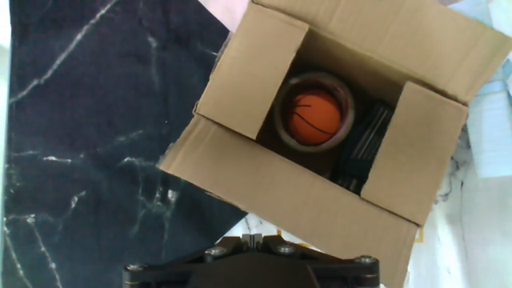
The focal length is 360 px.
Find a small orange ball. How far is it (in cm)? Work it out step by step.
Position in the image: (314, 116)
Endpoints: (306, 91), (321, 143)
Size in the image = sqrt((321 - 306)^2 + (143 - 91)^2) = 54 px
True size ≈ 5.8 cm
Distance = focal length * true size / size in the image = 360 * 5.8 / 54 = 38.7 cm
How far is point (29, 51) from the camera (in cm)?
45.1
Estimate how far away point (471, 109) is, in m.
0.304
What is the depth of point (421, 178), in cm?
29.4
